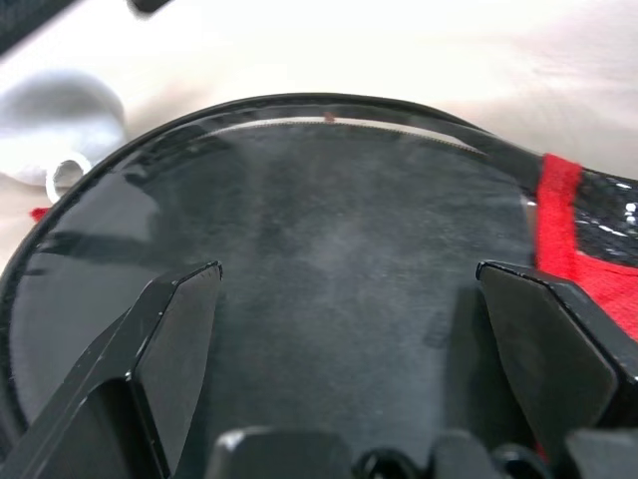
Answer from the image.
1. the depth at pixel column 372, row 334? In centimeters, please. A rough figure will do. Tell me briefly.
Pixel column 372, row 334 appears at a camera distance of 10 cm.
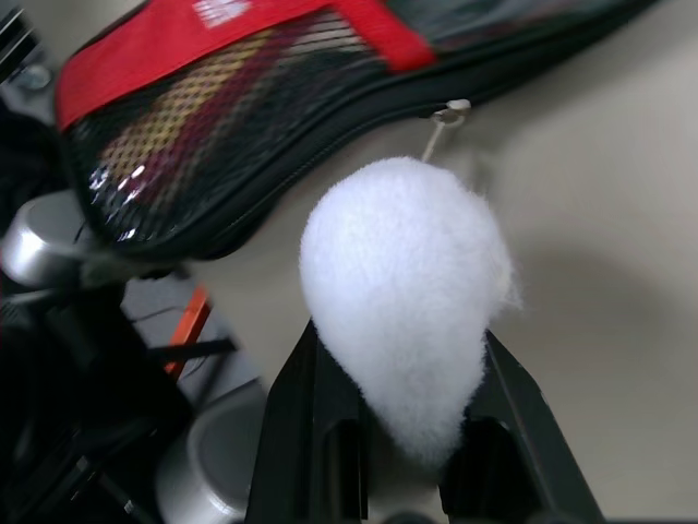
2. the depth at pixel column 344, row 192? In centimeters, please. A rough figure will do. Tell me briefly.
Pixel column 344, row 192 appears at a camera distance of 7 cm.
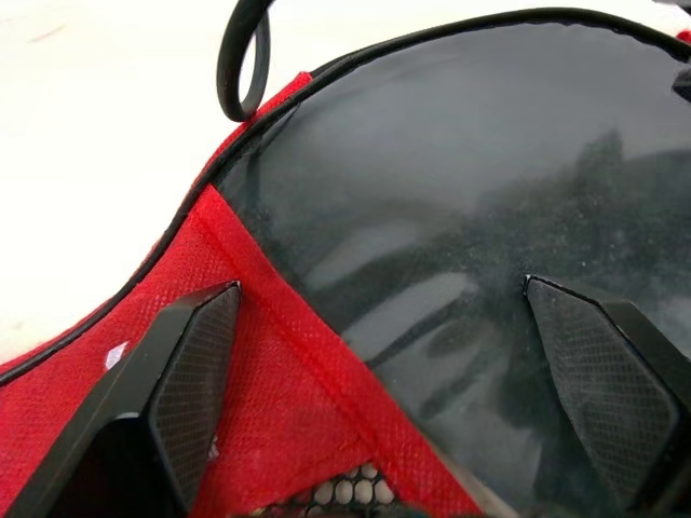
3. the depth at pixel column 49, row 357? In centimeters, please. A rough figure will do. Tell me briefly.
Pixel column 49, row 357 appears at a camera distance of 10 cm.
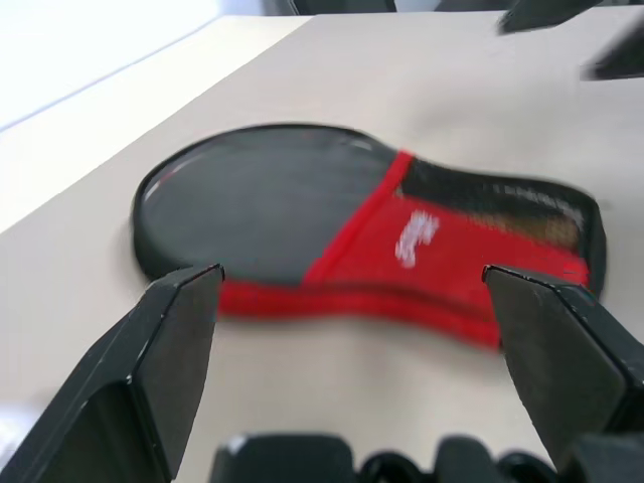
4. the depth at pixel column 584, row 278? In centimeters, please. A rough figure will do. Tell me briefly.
Pixel column 584, row 278 appears at a camera distance of 19 cm.
